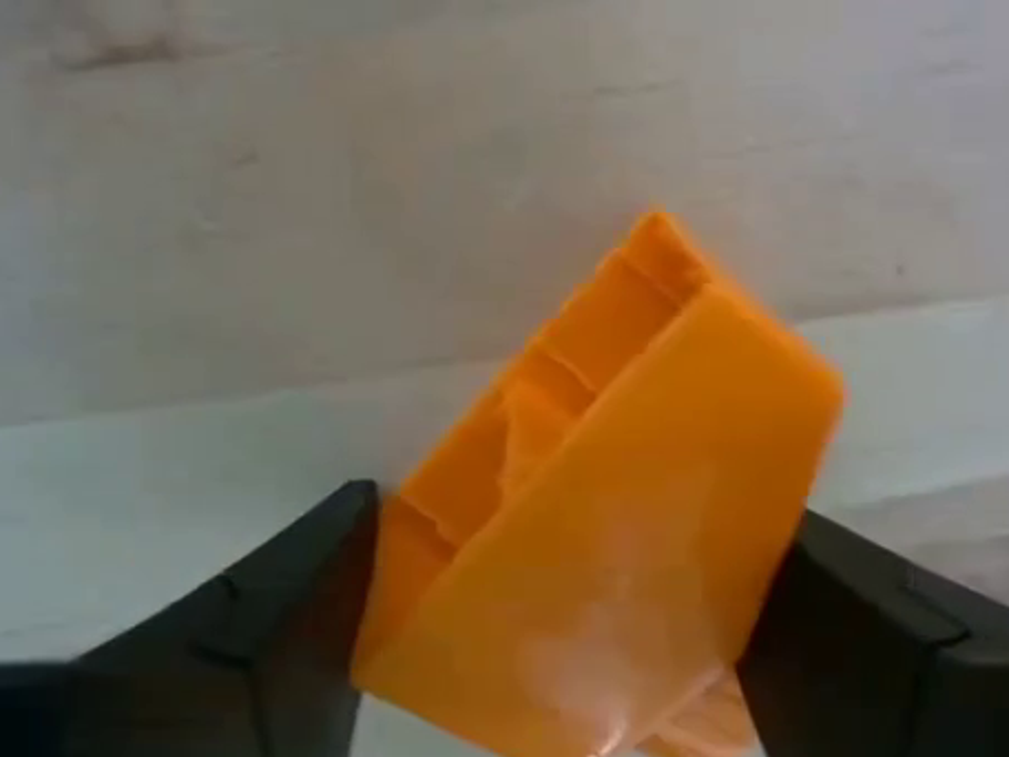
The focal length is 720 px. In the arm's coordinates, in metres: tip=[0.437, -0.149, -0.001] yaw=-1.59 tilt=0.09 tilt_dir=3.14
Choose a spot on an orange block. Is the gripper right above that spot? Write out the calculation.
Orange block: at (600, 532)
Where the gripper would land: (555, 515)
Gap right in the image ≈ 0.003 m
Gap up in the image ≈ 0.013 m (as if seen from straight overhead; perspective puts the point's pixel below the landing spot)
Image right, in the arm's axes = (cos(yaw), sin(yaw)) = (cos(-1.59), sin(-1.59)) = (-0.019, -1.000)
Image up, in the arm's axes = (-sin(yaw), cos(yaw)) = (1.000, -0.019)
Move = gap right × image right + gap up × image up = 0.003 × (-0.019, -1.000) + 0.013 × (1.000, -0.019) = (0.013, -0.003) m
Goal = tip + move = (0.437, -0.149) + (0.013, -0.003) = (0.450, -0.152) m
Length of the move = √(0.013² + (-0.003)²) = 0.013 m
Lined up (within 0.02 m)? 0.013 < 0.02, so yes
